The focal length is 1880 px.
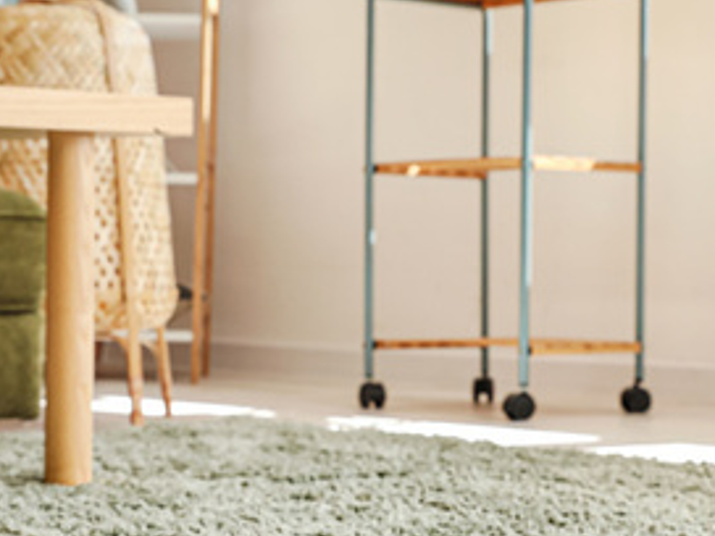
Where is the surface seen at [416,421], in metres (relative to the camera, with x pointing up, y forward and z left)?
(-0.28, 3.36, -0.11)

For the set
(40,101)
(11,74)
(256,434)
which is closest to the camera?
(40,101)

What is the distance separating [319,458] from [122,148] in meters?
1.28

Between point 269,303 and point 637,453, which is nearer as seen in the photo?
point 637,453

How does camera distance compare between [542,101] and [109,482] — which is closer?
[109,482]

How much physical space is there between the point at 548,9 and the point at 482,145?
1.13 feet

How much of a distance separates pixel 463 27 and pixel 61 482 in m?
2.31

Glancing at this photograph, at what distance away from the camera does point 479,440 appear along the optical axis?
2.82 metres

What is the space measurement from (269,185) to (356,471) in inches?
100

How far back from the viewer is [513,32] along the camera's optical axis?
4.31 metres

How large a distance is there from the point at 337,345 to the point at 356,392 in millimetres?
547

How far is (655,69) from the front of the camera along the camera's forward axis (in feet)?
13.0

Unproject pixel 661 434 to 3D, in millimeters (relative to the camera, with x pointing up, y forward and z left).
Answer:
(-277, 3101, -505)

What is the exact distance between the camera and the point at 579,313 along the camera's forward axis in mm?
4114

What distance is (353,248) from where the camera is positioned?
15.0 ft

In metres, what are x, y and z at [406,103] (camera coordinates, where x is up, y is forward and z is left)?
(0.39, 4.44, -0.12)

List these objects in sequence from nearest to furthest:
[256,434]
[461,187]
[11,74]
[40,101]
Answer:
1. [40,101]
2. [256,434]
3. [11,74]
4. [461,187]

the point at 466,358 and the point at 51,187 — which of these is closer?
the point at 51,187

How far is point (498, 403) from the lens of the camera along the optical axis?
12.8ft

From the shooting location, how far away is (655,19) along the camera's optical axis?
3975 millimetres

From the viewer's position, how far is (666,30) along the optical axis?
395cm

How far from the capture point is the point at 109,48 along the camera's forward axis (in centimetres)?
368

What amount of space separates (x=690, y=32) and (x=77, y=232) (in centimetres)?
201
